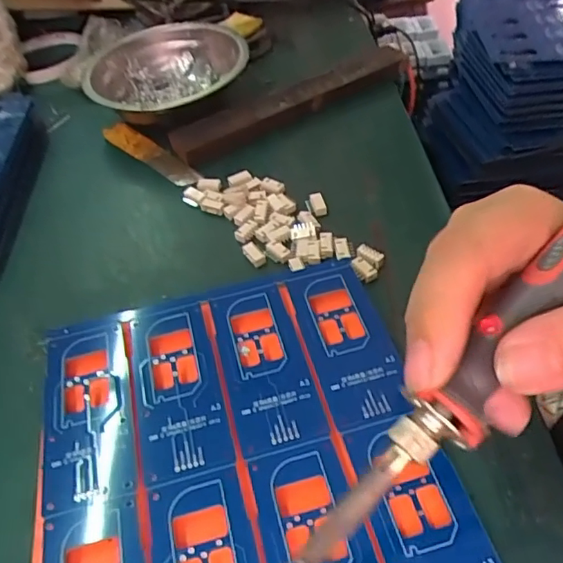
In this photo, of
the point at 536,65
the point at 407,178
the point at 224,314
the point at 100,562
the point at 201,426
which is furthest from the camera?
the point at 536,65

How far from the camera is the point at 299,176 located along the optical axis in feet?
1.225

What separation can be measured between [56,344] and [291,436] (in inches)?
4.99

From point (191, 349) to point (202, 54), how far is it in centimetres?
30.6

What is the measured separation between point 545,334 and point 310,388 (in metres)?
0.115

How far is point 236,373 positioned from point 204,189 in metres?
0.162

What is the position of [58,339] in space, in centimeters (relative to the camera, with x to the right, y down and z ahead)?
(-11.1, 2.9, 26.9)

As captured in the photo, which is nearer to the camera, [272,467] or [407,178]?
[272,467]

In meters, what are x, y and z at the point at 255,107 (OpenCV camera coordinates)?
(-0.020, -0.133, 0.414)

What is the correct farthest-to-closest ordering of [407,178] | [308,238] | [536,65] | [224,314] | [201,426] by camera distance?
1. [536,65]
2. [407,178]
3. [308,238]
4. [224,314]
5. [201,426]

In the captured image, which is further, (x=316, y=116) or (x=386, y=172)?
(x=316, y=116)

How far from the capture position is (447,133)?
2.615ft

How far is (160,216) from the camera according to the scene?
14.17 inches

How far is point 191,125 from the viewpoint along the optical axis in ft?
1.318

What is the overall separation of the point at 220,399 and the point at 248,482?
40mm

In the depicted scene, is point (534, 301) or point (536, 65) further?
point (536, 65)

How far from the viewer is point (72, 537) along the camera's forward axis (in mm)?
206

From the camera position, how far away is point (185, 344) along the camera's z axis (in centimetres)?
26.1

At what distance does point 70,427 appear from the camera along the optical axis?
0.236m

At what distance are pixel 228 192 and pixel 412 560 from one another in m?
0.246

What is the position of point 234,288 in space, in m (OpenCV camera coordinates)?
(-0.024, 0.003, 0.285)

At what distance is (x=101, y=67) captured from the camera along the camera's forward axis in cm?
42.7

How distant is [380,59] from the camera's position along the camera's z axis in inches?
17.86
